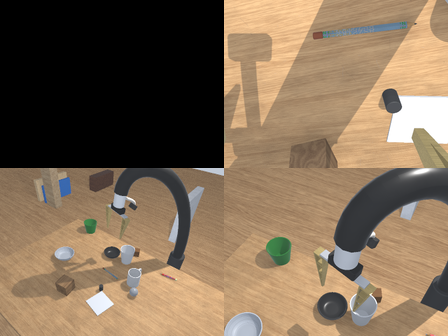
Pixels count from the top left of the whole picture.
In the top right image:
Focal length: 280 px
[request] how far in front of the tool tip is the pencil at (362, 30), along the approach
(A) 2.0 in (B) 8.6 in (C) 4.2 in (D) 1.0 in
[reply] B
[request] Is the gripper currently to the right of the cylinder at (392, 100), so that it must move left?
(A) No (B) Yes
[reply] A
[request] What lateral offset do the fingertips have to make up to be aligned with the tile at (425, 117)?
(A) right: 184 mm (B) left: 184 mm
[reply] A
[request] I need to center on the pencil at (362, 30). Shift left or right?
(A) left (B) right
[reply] B
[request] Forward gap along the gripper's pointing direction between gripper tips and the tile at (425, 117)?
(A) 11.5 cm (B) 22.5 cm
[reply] B
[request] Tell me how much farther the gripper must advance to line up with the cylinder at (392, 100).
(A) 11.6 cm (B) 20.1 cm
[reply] B
